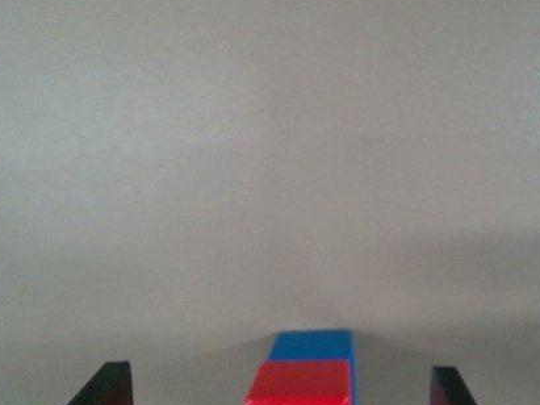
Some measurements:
measured depth of the point at column 490, row 267: 307 mm
distance camera to the point at column 375, row 155: 313 mm
the point at column 340, row 381 camera distance: 243 mm
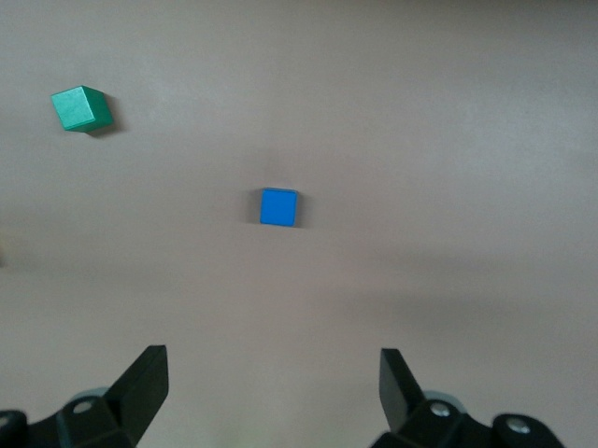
measured depth of the point at column 110, row 368: 624 mm
distance camera to the point at column 296, row 28: 521 mm
the point at column 125, row 195 camera distance: 567 mm
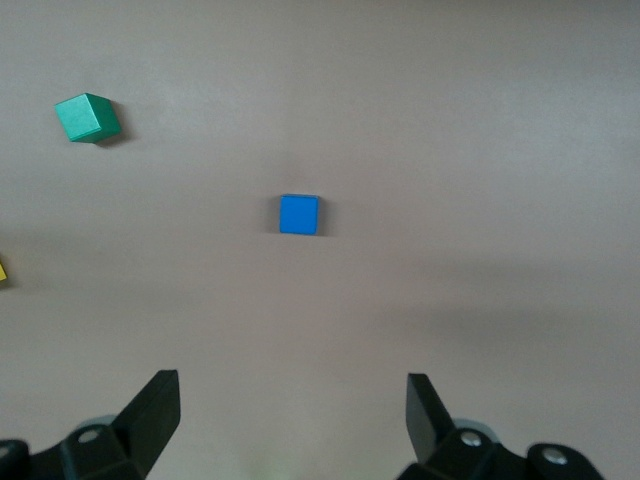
measured depth of the point at column 284, row 445: 647 mm
distance camera to the point at column 550, row 232: 559 mm
the point at column 214, row 152 camera distance: 552 mm
